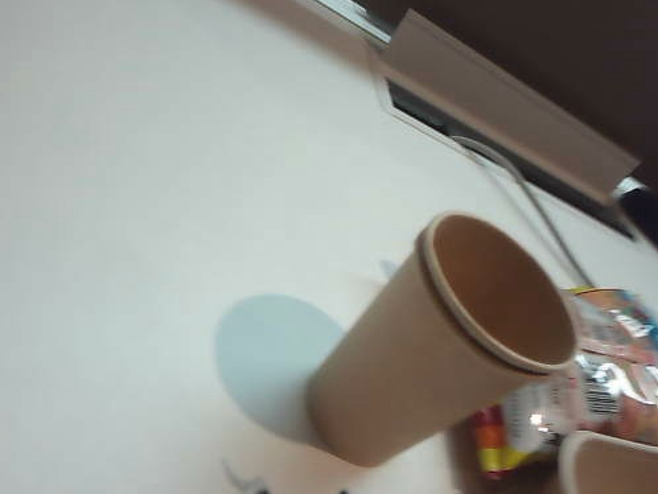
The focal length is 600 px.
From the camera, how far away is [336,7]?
2.100ft

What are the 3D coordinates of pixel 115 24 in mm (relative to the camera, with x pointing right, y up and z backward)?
(-131, 136, -384)

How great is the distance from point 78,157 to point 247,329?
0.368ft

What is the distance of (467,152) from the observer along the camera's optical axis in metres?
0.58

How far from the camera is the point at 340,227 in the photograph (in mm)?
371

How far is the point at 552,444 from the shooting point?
27.7cm

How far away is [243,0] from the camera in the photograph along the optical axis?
52.3 cm

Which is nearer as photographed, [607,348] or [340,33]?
[607,348]

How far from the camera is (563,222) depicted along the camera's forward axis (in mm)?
611

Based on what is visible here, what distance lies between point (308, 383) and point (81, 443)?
101 millimetres

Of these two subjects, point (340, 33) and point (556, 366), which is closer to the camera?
point (556, 366)

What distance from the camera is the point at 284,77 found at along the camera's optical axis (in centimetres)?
46.8

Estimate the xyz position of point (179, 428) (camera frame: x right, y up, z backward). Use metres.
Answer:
(-0.055, -0.067, -0.221)

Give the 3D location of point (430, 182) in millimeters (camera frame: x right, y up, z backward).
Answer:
(83, 52, -490)

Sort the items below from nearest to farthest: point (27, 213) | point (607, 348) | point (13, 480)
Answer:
point (13, 480) < point (27, 213) < point (607, 348)

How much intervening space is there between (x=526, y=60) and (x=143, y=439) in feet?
1.96

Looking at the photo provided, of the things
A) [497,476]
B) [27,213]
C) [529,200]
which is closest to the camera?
[27,213]

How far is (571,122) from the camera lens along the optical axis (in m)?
0.69

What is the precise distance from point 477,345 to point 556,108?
0.56m

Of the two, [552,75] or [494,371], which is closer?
[494,371]

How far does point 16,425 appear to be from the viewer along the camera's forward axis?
19.2 centimetres

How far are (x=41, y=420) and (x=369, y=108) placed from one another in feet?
1.26

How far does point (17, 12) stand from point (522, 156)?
1.709 feet
